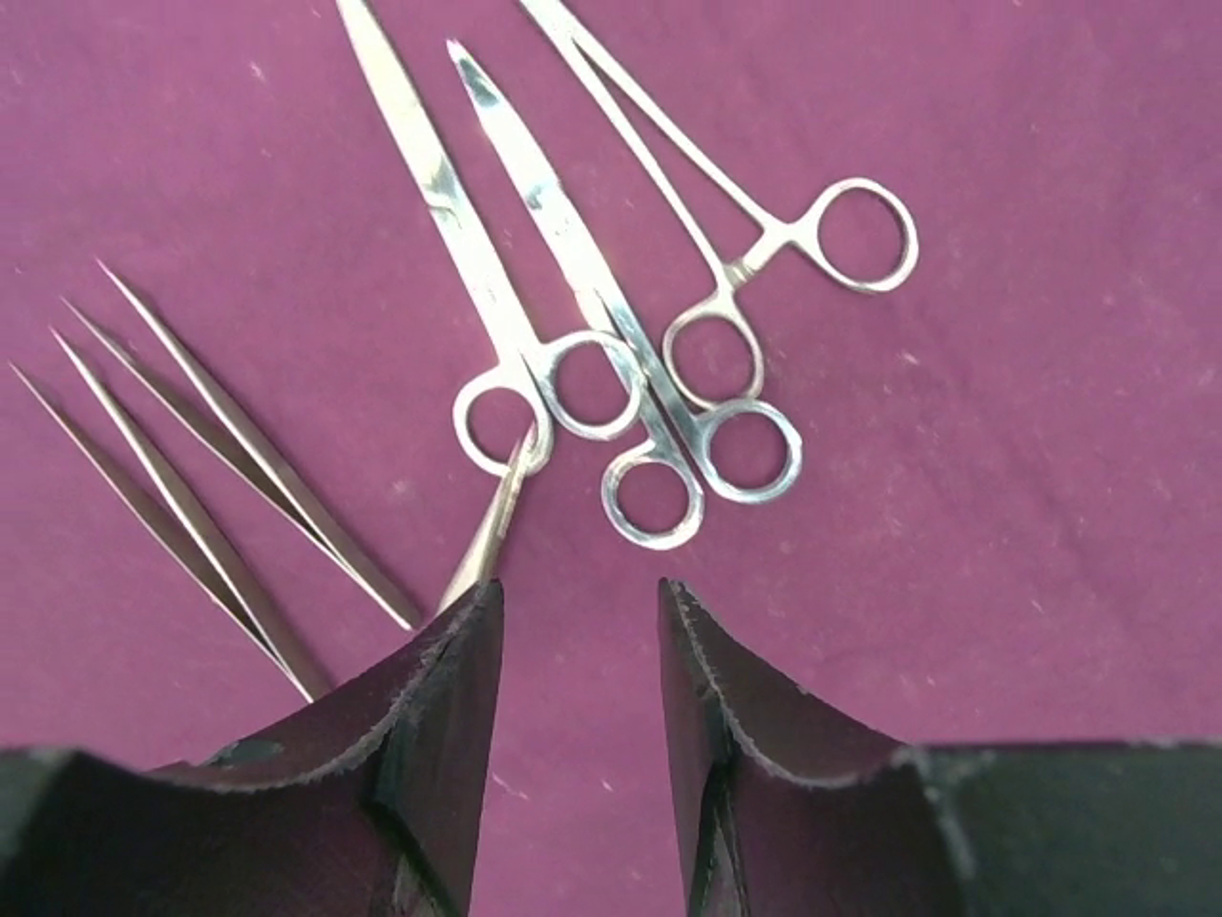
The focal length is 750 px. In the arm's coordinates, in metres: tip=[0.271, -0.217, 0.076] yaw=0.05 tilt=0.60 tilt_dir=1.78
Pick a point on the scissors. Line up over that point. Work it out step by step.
Scissors: pixel (566, 33)
Spot straight below the gripper: (613, 503)
Offset right in the picture: about -0.011 m
Offset up in the picture: about 0.117 m
Picture right, in the arm's axes = (cos(yaw), sin(yaw)) = (cos(0.05), sin(0.05)) = (0.999, 0.050)
Picture up, in the arm's axes = (-sin(yaw), cos(yaw)) = (-0.050, 0.999)
Move = offset right * picture right + offset up * picture up = -0.011 * (0.999, 0.050) + 0.117 * (-0.050, 0.999) = (-0.017, 0.116) m
Target = tip + move = (0.271, -0.217) + (-0.017, 0.116) = (0.254, -0.101) m
Length of the move = sqrt((-0.017)^2 + 0.116^2) = 0.117 m
Lined up before the move (within 0.02 m)? 0.117 >= 0.02, so no
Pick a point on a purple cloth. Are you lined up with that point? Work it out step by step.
Purple cloth: pixel (986, 562)
Spot straight below the gripper: (613, 503)
Offset right in the picture: about 0.102 m
Offset up in the picture: about -0.014 m
Picture right, in the arm's axes = (cos(yaw), sin(yaw)) = (cos(0.05), sin(0.05)) = (0.999, 0.050)
Picture up, in the arm's axes = (-sin(yaw), cos(yaw)) = (-0.050, 0.999)
Move = offset right * picture right + offset up * picture up = 0.102 * (0.999, 0.050) + (-0.014) * (-0.050, 0.999) = (0.103, -0.009) m
Target = tip + move = (0.271, -0.217) + (0.103, -0.009) = (0.374, -0.226) m
Length of the move = sqrt(0.103^2 + (-0.009)^2) = 0.103 m
Lined up (within 0.02 m)? 0.103 >= 0.02, so no
